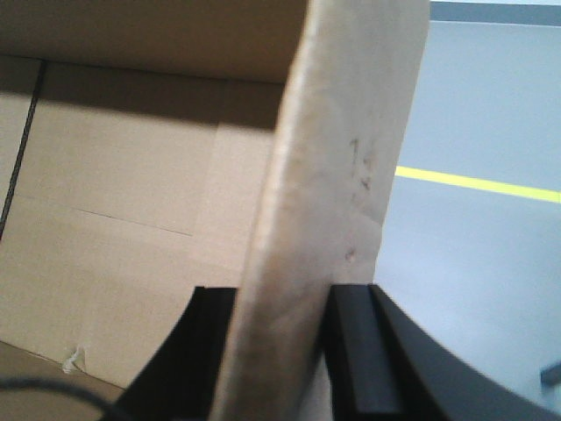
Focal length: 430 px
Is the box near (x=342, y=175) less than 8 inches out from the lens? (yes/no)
Yes
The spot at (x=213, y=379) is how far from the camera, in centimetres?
8.3 centimetres
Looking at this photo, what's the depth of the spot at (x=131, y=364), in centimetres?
34.6 centimetres
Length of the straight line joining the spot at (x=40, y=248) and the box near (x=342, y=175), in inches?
14.3 inches
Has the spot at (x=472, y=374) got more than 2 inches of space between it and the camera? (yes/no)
Yes
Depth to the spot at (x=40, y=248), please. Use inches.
15.4 inches
